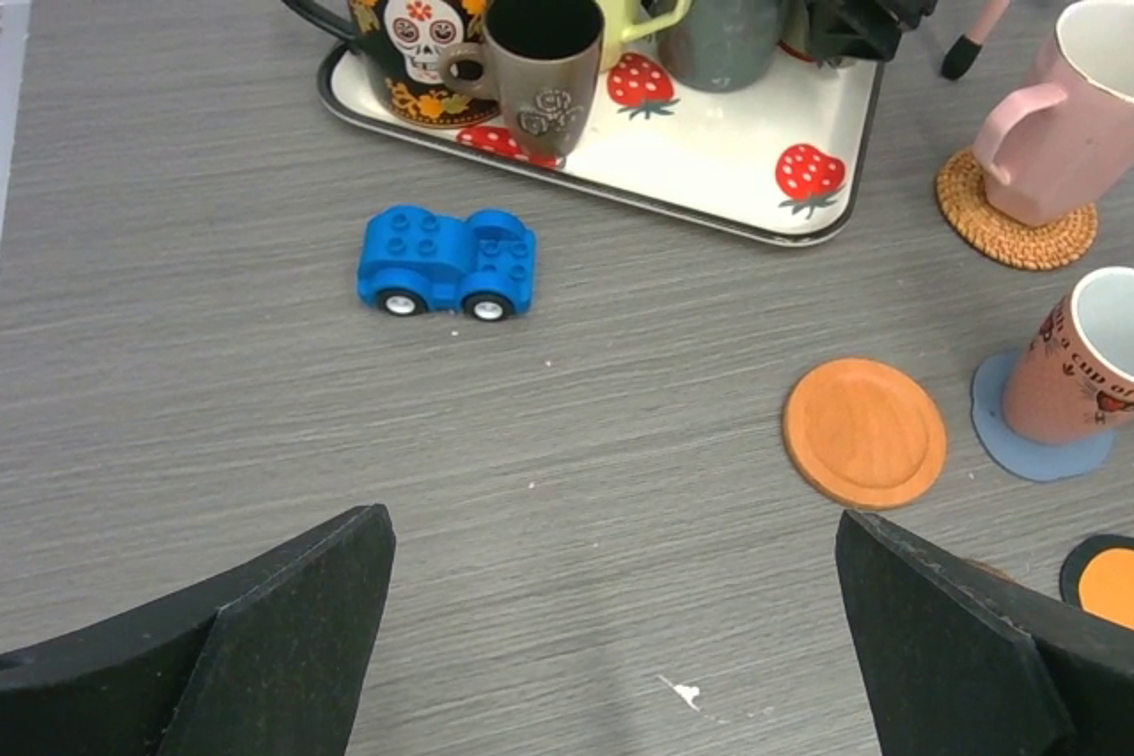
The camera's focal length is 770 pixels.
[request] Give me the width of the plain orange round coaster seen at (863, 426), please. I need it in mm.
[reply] ~88 mm.
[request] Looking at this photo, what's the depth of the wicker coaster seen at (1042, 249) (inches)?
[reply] ~19.1 in.
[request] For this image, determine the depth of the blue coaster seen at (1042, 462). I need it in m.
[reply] ~0.422 m.
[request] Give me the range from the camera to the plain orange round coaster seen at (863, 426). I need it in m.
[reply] ~0.419 m.
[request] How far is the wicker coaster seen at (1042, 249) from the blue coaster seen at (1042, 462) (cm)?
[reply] ~15.1 cm.
